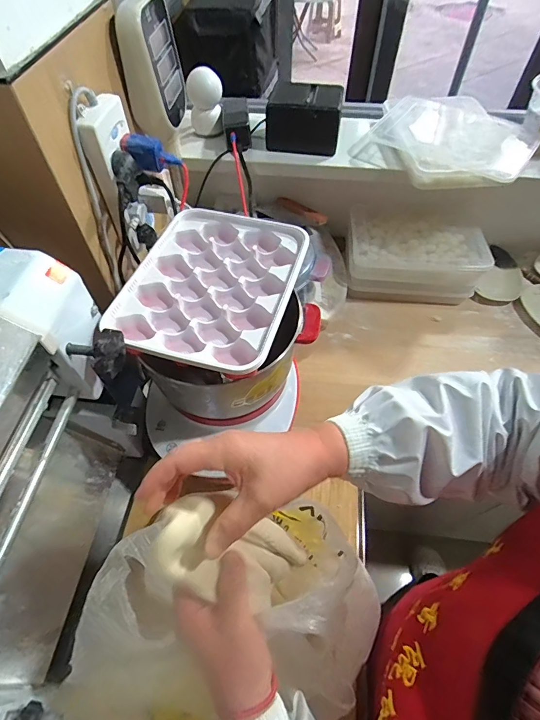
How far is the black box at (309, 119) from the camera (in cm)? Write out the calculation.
Edges: (265, 119), (340, 119)
Physical span ≈ 15.4 cm
Span in the image = 340 − 265 = 75 px
Focal length ≈ 380 px
Distance = focal length × physical span / span in the image = 380 × 15.4 / 75 = 78.0 cm
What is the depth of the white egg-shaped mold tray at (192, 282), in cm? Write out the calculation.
Edges: (112, 301), (274, 340)
Physical span ≈ 24.0 cm
Span in the image = √((274 − 112)² + (340 − 301)²) = 167 px
Distance = focal length × physical span / span in the image = 380 × 24.0 / 167 = 54.6 cm
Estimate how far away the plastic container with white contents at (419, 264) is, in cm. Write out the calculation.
Edges: (346, 253), (493, 264)
Physical span ≈ 34.9 cm
Span in the image = √((493 − 346)² + (264 − 253)²) = 147 px
Distance = focal length × physical span / span in the image = 380 × 34.9 / 147 = 90.2 cm
